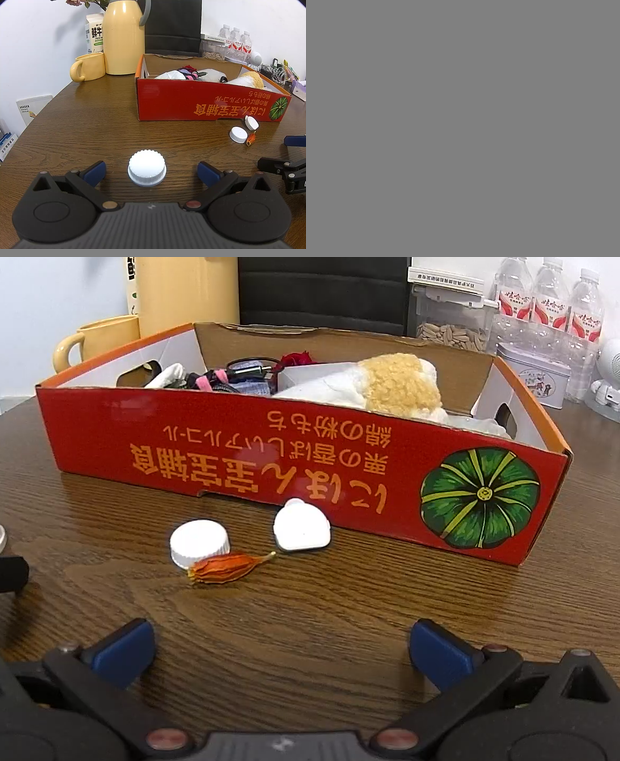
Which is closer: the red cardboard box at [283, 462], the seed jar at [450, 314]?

the red cardboard box

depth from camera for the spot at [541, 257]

about 448 mm

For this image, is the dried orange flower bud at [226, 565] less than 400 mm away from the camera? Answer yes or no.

yes

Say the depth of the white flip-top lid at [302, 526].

about 195 mm

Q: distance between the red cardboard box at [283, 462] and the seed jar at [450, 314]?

about 405 mm

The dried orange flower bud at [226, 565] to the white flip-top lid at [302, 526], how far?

about 44 mm

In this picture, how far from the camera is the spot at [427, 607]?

about 171 mm

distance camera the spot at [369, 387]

about 202 mm

